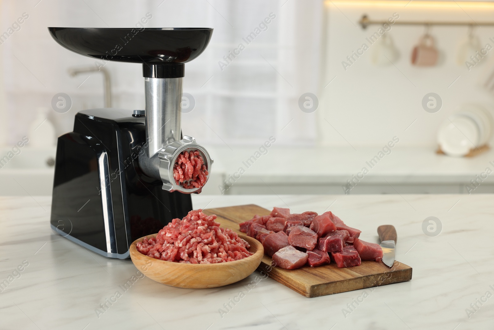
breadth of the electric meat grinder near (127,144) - 23.9 cm
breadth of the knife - 2.7 cm
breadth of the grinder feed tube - 6.9 cm
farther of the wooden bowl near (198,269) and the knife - the knife
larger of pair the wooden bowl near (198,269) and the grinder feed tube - the grinder feed tube
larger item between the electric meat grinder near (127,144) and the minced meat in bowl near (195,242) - the electric meat grinder
